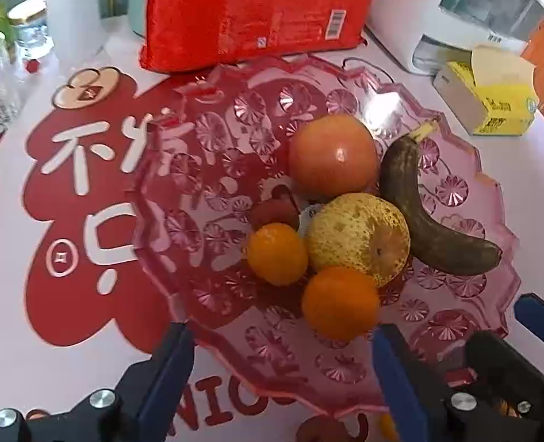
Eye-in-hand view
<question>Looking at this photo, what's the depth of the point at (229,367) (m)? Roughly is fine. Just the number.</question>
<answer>0.15</answer>
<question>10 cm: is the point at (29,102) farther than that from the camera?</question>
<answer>yep</answer>
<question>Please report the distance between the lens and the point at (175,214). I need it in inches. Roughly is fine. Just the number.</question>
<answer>8</answer>
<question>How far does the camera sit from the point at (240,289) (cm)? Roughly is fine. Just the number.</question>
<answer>21</answer>
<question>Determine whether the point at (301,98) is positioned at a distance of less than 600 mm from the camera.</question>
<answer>yep</answer>
